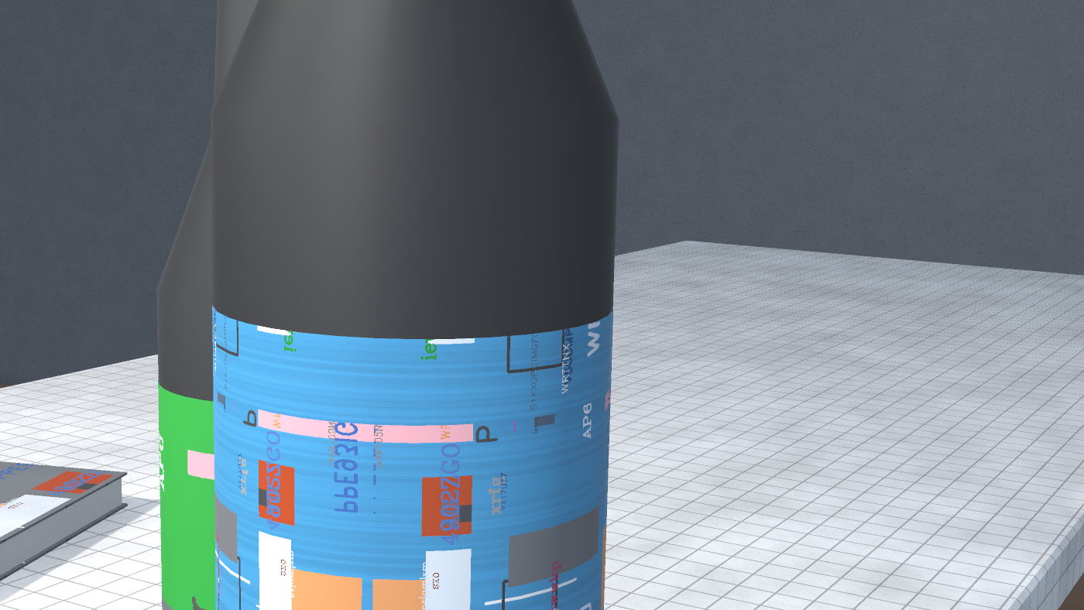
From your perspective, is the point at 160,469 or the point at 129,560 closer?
the point at 160,469

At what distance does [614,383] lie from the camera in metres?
0.929

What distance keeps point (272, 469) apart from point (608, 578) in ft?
1.095

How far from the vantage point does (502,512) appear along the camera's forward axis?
26.0cm

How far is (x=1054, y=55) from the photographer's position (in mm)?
3317

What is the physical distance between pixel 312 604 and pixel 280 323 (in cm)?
4.9

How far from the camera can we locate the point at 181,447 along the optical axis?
1.187 ft

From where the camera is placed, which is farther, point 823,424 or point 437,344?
point 823,424

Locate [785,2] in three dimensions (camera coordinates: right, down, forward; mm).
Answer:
(571, -709, 3509)

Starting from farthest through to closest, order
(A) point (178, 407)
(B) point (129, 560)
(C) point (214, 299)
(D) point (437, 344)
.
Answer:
(B) point (129, 560) → (A) point (178, 407) → (C) point (214, 299) → (D) point (437, 344)

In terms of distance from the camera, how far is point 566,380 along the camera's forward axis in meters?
0.265

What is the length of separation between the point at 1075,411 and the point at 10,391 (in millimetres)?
623

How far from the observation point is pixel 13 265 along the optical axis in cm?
441.0

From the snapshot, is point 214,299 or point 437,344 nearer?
point 437,344

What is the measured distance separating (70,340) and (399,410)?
4342 millimetres

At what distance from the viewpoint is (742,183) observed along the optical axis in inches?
141.95

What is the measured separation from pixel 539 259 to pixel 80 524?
1.384 ft

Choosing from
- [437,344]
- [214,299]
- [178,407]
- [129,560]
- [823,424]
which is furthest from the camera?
[823,424]

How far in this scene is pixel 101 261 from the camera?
4.297 m

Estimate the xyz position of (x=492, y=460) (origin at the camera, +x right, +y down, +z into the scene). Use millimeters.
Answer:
(-9, 27, 257)

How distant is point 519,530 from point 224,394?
59mm

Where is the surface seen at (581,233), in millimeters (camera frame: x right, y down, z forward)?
(7, -13, 263)

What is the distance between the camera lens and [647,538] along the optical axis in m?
0.628
